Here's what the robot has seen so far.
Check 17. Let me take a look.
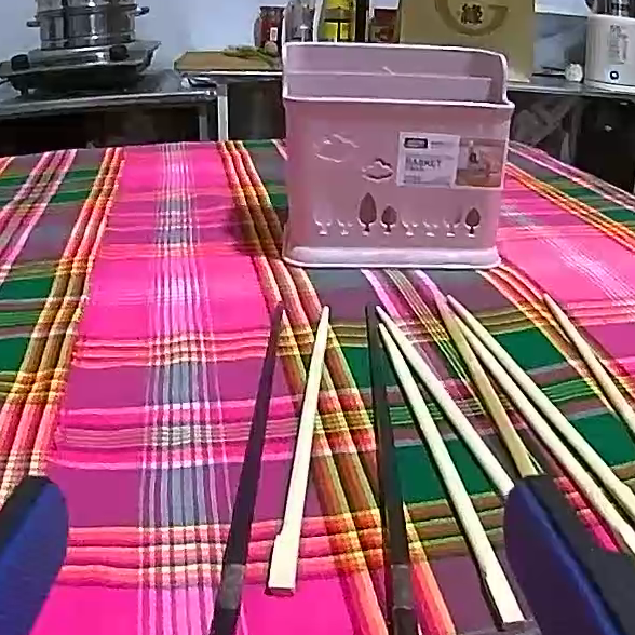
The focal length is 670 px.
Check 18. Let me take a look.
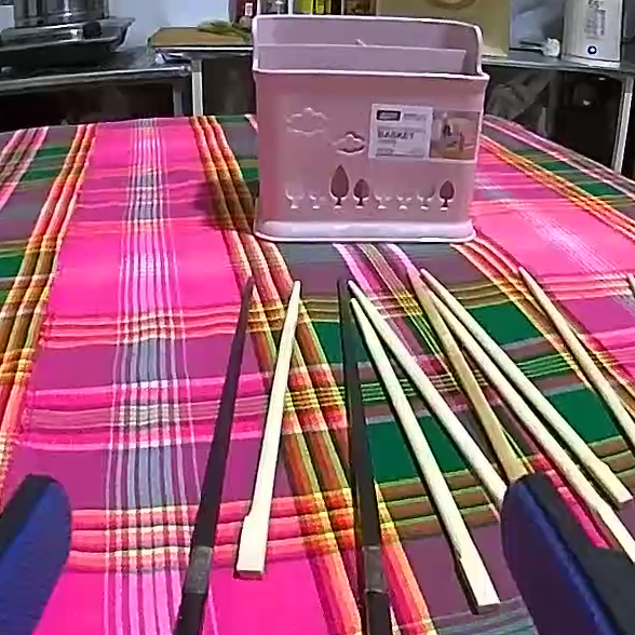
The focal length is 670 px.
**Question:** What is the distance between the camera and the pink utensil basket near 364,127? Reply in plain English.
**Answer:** The camera is separated from the pink utensil basket near 364,127 by 1.3 feet.

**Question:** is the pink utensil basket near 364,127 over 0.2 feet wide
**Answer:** yep

